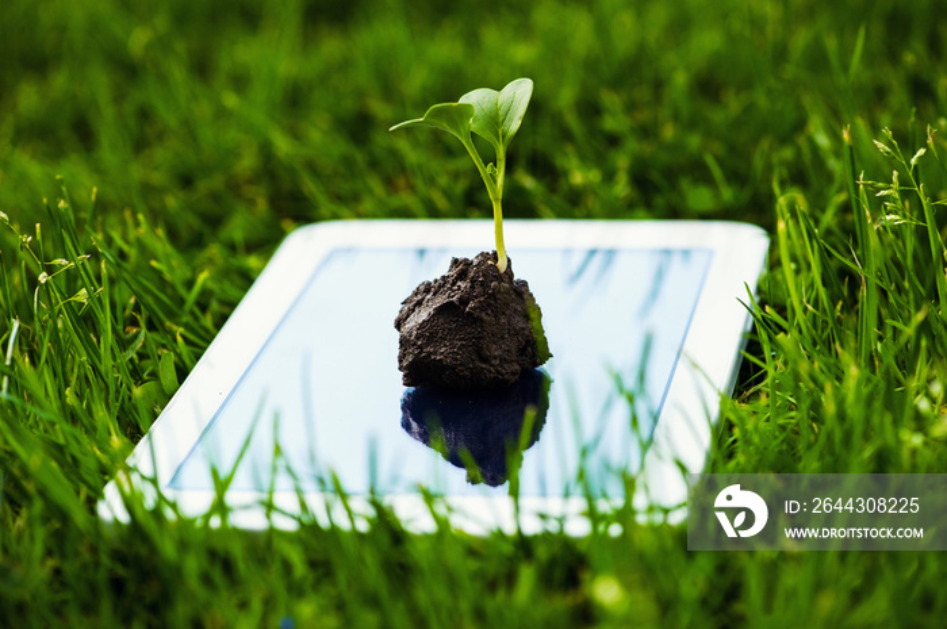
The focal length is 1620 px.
Prompt: dist the clump of soil at (470, 329) to the tablet at (462, 448)? Tell me briefly.
Response: Around 49 mm.

Prompt: depth of the tablet at (462, 448)
Tell me briefly.
Response: That's 524 mm.

Prompt: In three-dimensional space, how far apart are the seedling at (491, 129) and the tablet screen at (397, 447)? Tell me briefly.
Response: It comes to 115 mm.

Prompt: Tell me how far into the scene the seedling sits, measured from the camera. Tell me briefly.
Response: 558 mm, roughly.

Prompt: Say how far point (173, 428) is from point (874, 352). Tell me briefly.
Response: Somewhere around 239 mm.

